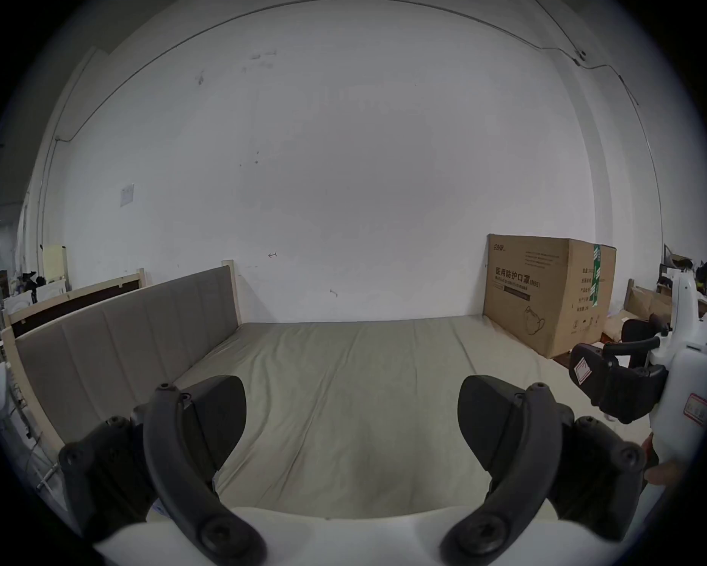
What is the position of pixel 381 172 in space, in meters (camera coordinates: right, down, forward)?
(0.150, -0.576, 1.030)

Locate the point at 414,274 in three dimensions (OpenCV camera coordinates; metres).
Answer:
(0.331, -0.048, 1.141)

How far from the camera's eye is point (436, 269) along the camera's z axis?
113.5cm

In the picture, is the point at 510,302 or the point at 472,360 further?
the point at 510,302

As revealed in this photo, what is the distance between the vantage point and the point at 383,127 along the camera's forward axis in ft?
3.185

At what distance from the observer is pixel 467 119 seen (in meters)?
0.931

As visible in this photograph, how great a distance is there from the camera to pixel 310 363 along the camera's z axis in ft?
2.521

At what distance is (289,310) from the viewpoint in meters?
1.189

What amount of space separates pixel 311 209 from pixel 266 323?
68.2cm

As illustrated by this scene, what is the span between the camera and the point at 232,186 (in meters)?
1.040

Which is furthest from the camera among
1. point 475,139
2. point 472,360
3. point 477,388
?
point 475,139

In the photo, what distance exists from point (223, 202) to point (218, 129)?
513 millimetres

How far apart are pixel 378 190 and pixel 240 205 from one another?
30.16 inches

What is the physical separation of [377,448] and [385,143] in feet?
4.179

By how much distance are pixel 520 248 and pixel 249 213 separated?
1.427 metres

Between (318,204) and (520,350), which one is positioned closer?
(520,350)

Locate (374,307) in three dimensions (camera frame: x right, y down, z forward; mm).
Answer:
(115, 137, 1181)

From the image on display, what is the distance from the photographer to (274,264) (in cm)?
113.6

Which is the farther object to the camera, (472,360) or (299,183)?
(299,183)

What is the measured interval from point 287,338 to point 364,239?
628mm

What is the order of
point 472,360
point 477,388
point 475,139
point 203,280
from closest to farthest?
point 477,388 < point 472,360 < point 203,280 < point 475,139

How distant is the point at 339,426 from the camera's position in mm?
466

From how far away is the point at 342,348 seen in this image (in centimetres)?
88.9
